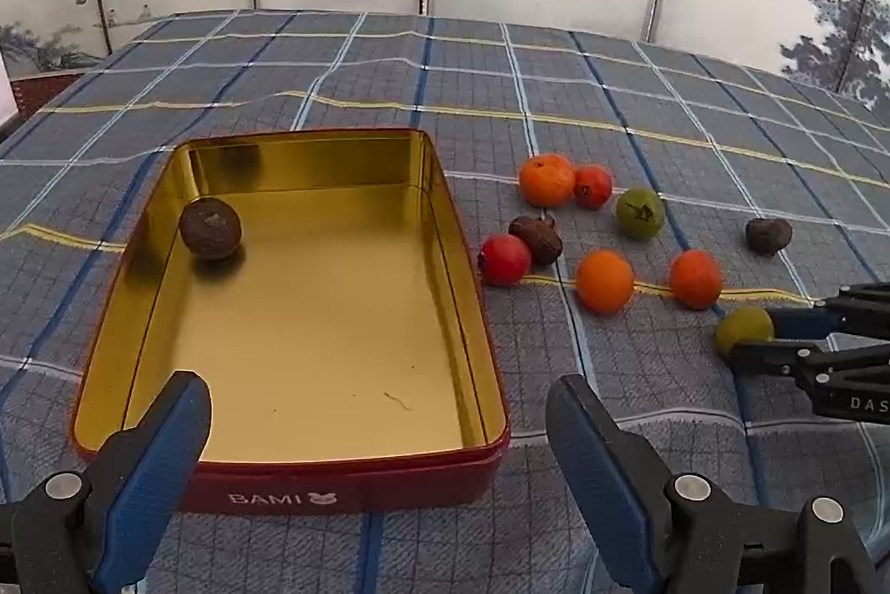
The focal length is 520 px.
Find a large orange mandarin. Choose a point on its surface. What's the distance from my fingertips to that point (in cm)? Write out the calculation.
Where the fingertips would meet: at (373, 373), depth ~ 13.1 cm
Large orange mandarin: at (545, 178), depth ~ 34.7 cm
Ahead = object depth - fingertip depth = 34.7 - 13.1 = 21.6 cm
Right of the fingertips ~ 11.8 cm
Down from the fingertips ~ -7.5 cm
Distance = sqrt(ahead**2 + right**2 + down**2) = sqrt(21.6**2 + 11.8**2 + (-7.5)**2) = 25.7 cm
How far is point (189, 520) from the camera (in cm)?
19.8
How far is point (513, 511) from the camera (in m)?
0.198
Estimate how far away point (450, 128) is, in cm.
45.3
